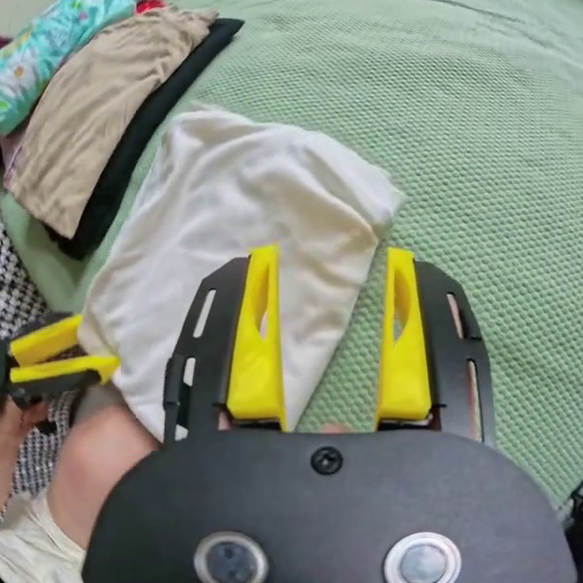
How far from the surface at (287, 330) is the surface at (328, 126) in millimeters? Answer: 187
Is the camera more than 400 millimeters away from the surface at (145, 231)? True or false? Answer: false
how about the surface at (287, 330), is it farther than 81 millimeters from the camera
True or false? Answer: true
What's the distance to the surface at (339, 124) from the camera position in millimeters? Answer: 216
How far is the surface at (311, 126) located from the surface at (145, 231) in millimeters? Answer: 188
